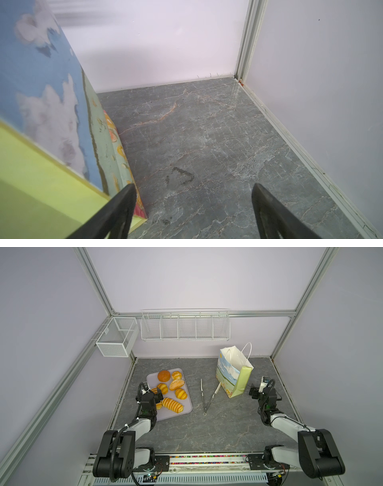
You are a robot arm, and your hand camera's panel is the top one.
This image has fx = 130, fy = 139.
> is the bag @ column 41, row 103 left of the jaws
Yes
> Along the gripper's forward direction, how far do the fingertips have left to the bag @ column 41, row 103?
About 16 mm.
